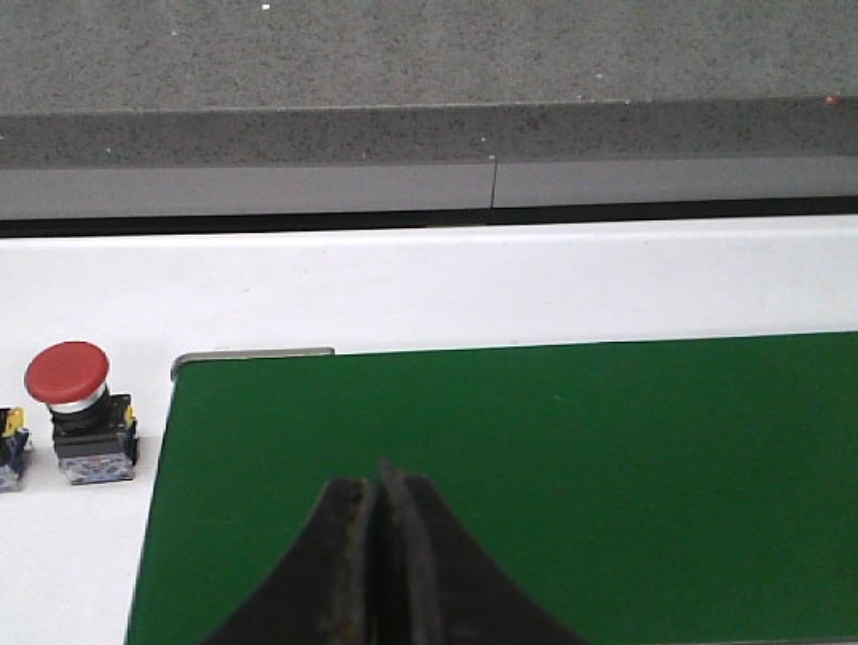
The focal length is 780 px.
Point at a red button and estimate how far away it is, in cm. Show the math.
Position in the image: (67, 371)
Edges: (26, 372), (107, 372)
Size in the image = 107 - 26 = 81 px
Real size ≈ 3.8 cm
Depth = focal length × real size / size in the image = 780 × 3.8 / 81 = 36.6 cm
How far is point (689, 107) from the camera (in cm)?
49.1
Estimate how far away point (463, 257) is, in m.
0.537
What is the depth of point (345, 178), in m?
0.536
